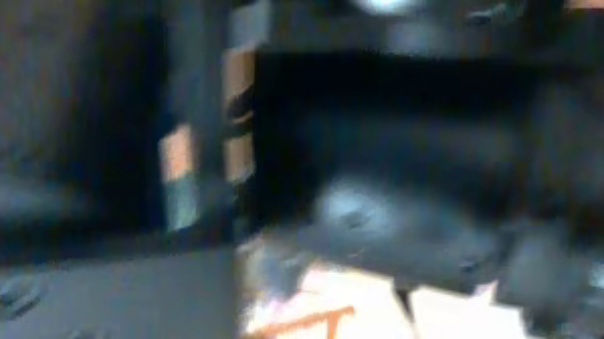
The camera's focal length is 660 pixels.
What's the depth to the spot at pixel (560, 214)? It's roughly 11.1 cm from the lens.
Distance between the spot at pixel (71, 271) and the spot at pixel (112, 172) please 1.8 cm or so.
Tell me the distance between the camera and the spot at pixel (71, 271). Roughly 9.3 cm from the viewpoint.
How far away from the viewer does the spot at pixel (112, 172) sit? The depth is 10.5 cm.
How far does the spot at pixel (473, 114) lie from the point of view of this shot? The spot at pixel (473, 114) sits about 11.3 cm away.
Please tell me the depth of the spot at pixel (348, 148) as seen from the camera. 11.6 cm from the camera.
Please verify whether the lens is less than 9 cm from the spot at pixel (400, 65). no
From the camera, how far is the spot at pixel (122, 313)? Estimated at 10.1 cm.
